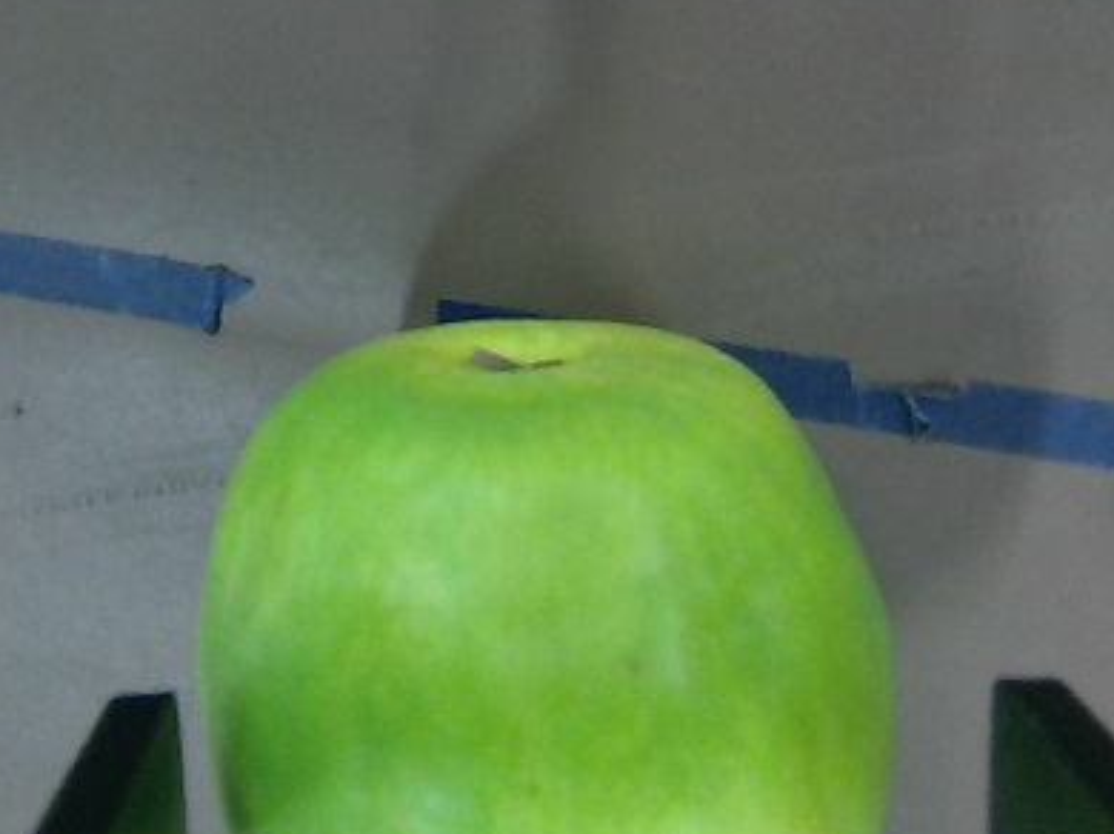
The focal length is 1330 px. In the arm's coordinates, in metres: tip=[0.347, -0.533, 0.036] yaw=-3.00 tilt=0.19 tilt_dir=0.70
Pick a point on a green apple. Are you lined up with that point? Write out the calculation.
Green apple: at (547, 652)
Going straight down, the gripper lands at: (603, 562)
Error right in the image ≈ 0.001 m
Error up in the image ≈ 0.025 m (measured in the arm's xy plane; from this camera angle, the point appears below the landing spot)
Image right, in the arm's axes = (cos(yaw), sin(yaw)) = (cos(-3.00), sin(-3.00)) = (-0.990, -0.141)
Image up, in the arm's axes = (-sin(yaw), cos(yaw)) = (0.141, -0.990)
Move = error right × image right + error up × image up = 0.001 × (-0.990, -0.141) + 0.025 × (0.141, -0.990) = (0.003, -0.025) m
New position = tip + move = (0.347, -0.533) + (0.003, -0.025) = (0.350, -0.558) m
Length of the move = √(0.003² + (-0.025)²) = 0.025 m
Lined up (within 0.02 m)? 0.025 ≥ 0.02, so no
